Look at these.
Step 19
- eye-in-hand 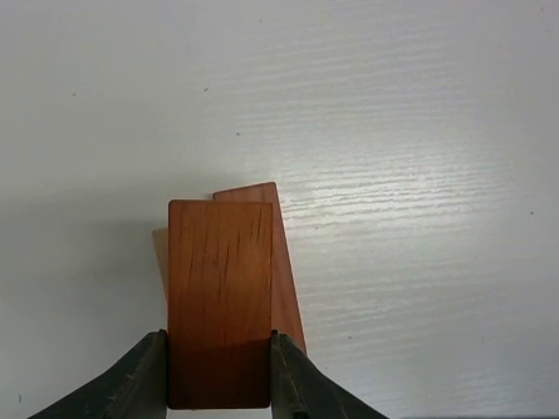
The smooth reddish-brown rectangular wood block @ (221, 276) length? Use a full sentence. The object referred to as the smooth reddish-brown rectangular wood block @ (221, 276) is roughly 5.9 cm long.
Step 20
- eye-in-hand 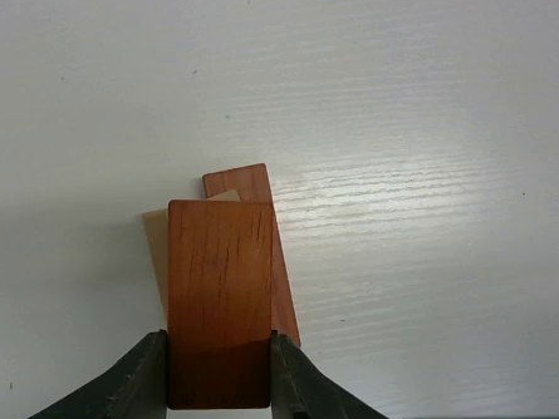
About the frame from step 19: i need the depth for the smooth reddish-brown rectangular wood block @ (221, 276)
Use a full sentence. The estimated depth of the smooth reddish-brown rectangular wood block @ (221, 276) from the camera is 13.9 cm.
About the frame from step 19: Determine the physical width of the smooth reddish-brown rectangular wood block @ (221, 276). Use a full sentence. For the smooth reddish-brown rectangular wood block @ (221, 276), the width is 2.9 cm.
